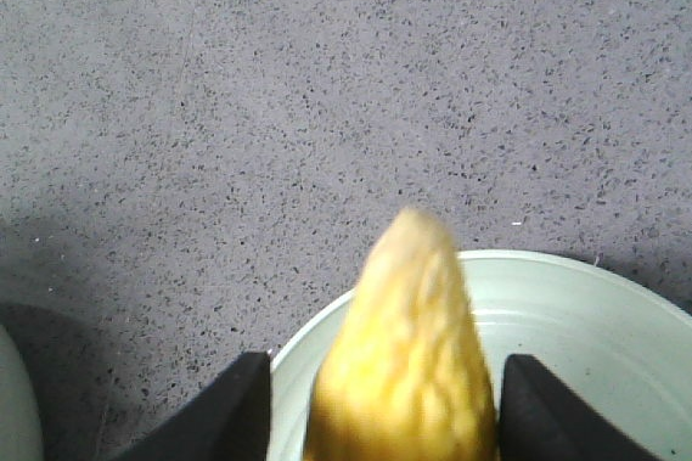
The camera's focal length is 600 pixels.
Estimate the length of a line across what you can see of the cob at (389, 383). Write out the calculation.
Real size: about 3.3 cm
Opposite edges: (315, 383), (490, 383)
Size in pixels = 490 - 315 = 175 px
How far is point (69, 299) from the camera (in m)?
0.317
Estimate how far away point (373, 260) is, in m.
0.116
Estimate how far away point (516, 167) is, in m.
0.269
